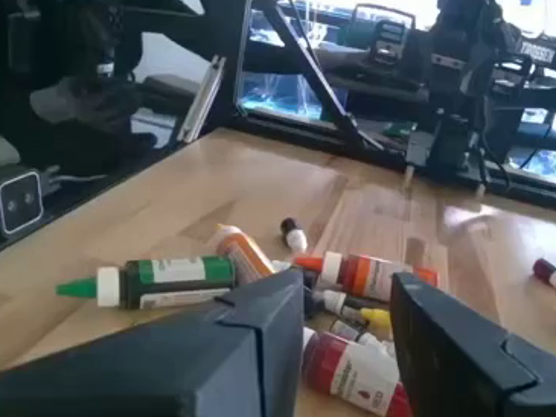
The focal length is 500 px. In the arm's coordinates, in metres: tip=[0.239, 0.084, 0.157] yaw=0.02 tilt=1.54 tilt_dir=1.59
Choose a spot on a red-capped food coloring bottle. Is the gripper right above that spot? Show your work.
Red-capped food coloring bottle: at (349, 372)
Where the gripper would land: below the picture
Gap right in the picture ≈ 0.038 m
Gap up in the picture ≈ 0.145 m
Picture right, in the arm's axes = (cos(yaw), sin(yaw)) = (cos(0.02), sin(0.02)) = (1.000, 0.020)
Picture up, in the arm's axes = (-sin(yaw), cos(yaw)) = (-0.020, 1.000)
Move = gap right · picture right + gap up · picture up = 0.038 · (1.000, 0.020) + 0.145 · (-0.020, 1.000) = (0.035, 0.146) m
Target = tip + move = (0.239, 0.084) + (0.035, 0.146) = (0.274, 0.230) m
Distance to move = √(0.035² + 0.146²) = 0.150 m
Lined up (within 0.02 m)? 0.150 ≥ 0.02, so no
